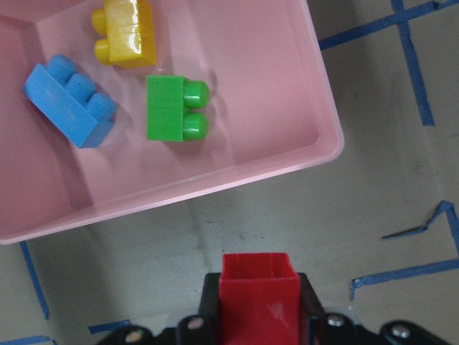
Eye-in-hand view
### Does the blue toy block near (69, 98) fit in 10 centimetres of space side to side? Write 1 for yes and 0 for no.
1

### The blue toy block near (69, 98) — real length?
Looks like 10 centimetres.

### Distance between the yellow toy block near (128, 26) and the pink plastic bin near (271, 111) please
Just about 17 centimetres.

